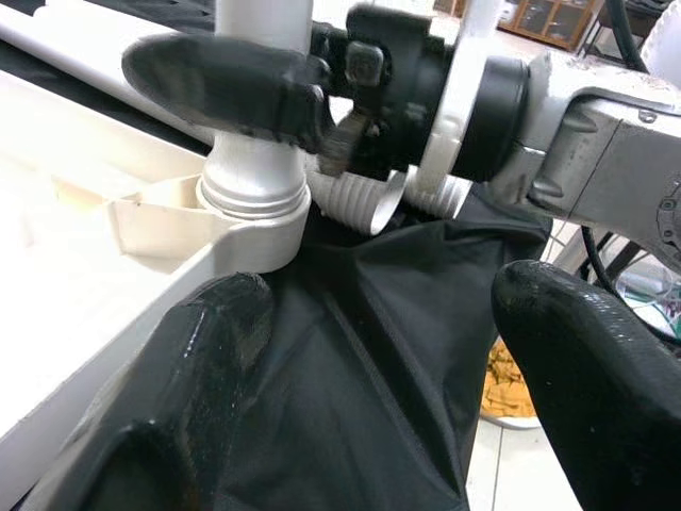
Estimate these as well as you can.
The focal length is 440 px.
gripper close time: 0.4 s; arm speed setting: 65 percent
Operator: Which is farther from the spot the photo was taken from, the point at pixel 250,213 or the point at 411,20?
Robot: The point at pixel 250,213 is the more distant one.
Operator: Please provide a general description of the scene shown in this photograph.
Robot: Two dark gripper fingers extend into the view from the lower edge, while another robotic arm with a black gripper reaches in from the upper right beside a white vertical post. A white plastic structure stands on the left, and black fabric and white threaded cylindrical parts are visible near the centre. A light tiled floor and a wooden cabinet with glass panes can be seen in the background.
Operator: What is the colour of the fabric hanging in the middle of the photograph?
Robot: Black
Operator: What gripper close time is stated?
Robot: The stated gripper close time is 0.4 s.
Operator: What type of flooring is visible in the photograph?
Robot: Light-coloured tiles
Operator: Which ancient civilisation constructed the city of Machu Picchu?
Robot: The Inca civilisation
